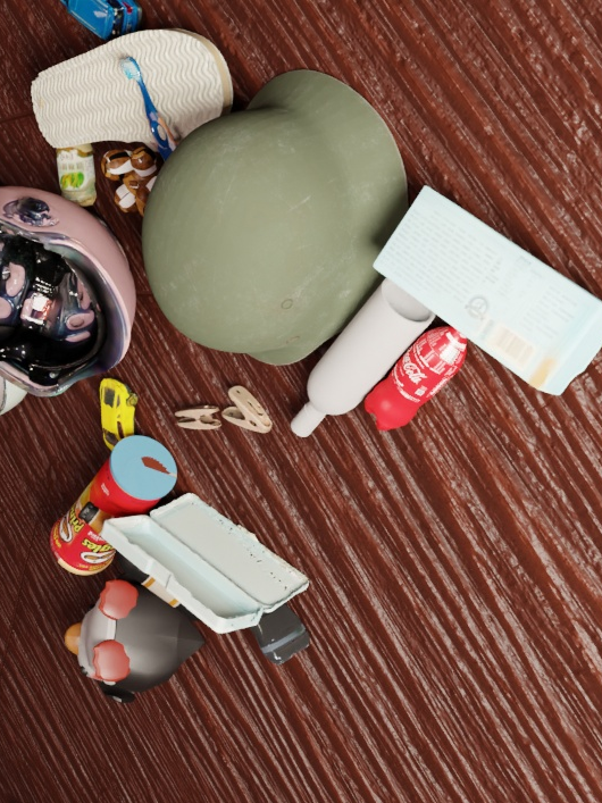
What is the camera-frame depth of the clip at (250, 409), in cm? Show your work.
Edge pixels: (224, 408), (271, 430)
Real size across the view ~ 5.3 cm
Apparent size = sqrt((271 - 224)**2 + (430 - 408)**2) = 52 px
Focal length ~ 1040 px
Distance from the camera = focal length * real size / apparent size = 1040 * 5.3 / 52 = 106.0 cm
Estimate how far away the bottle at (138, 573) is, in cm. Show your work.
Edge pixels: (95, 519), (174, 607)
Real size across the view ~ 13.5 cm
Apparent size = sqrt((174 - 95)**2 + (607 - 519)**2) = 118 px
Distance from the camera = focal length * real size / apparent size = 1040 * 13.5 / 118 = 119.0 cm
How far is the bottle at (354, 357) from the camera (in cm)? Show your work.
Edge pixels: (411, 296), (297, 436)
Real size across the view ~ 16.0 cm
Apparent size = sqrt((411 - 297)**2 + (436 - 296)**2) = 181 px
Distance from the camera = focal length * real size / apparent size = 1040 * 16.0 / 181 = 91.9 cm
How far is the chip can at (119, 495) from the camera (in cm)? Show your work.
Edge pixels: (161, 444), (66, 570)
Real size across the view ~ 19.2 cm
Apparent size = sqrt((161 - 66)**2 + (570 - 444)**2) = 158 px
Distance from the camera = focal length * real size / apparent size = 1040 * 19.2 / 158 = 126.4 cm
